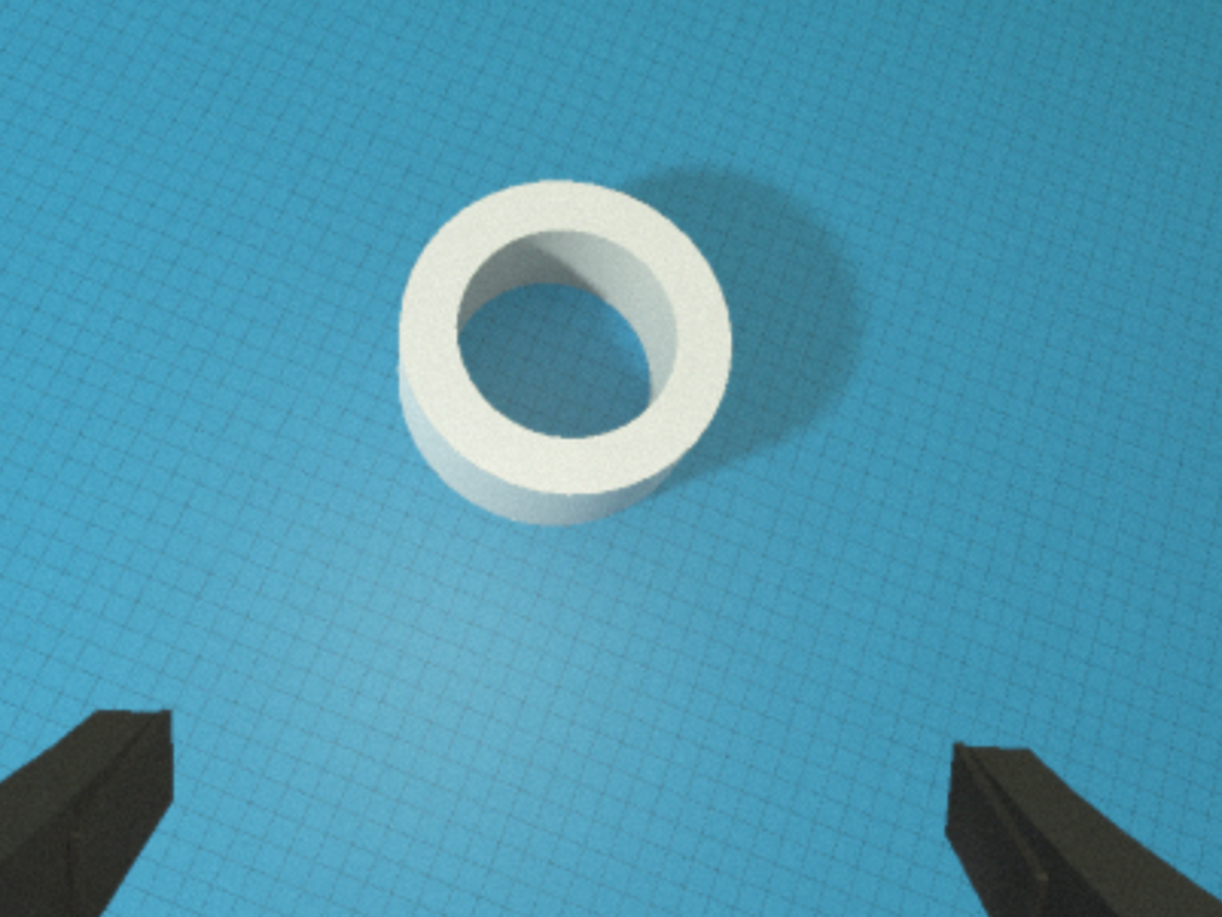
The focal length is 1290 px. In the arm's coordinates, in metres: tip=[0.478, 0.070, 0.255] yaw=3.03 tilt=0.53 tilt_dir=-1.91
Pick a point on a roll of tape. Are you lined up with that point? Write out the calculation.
Roll of tape: at (595, 263)
Going straight down, the gripper lands at: (441, 804)
Gap right in the image ≈ 0.043 m
Gap up in the image ≈ 0.189 m
Image right, in the arm's axes = (cos(yaw), sin(yaw)) = (cos(3.03), sin(3.03)) = (-0.994, 0.111)
Image up, in the arm's axes = (-sin(yaw), cos(yaw)) = (-0.111, -0.994)
Move = gap right · image right + gap up · image up = 0.043 · (-0.994, 0.111) + 0.189 · (-0.111, -0.994) = (-0.064, -0.183) m
New position = tip + move = (0.478, 0.070) + (-0.064, -0.183) = (0.414, -0.113) m
Length of the move = √((-0.064)² + (-0.183)²) = 0.194 m
Lined up (within 0.02 m)? 0.194 ≥ 0.02, so no
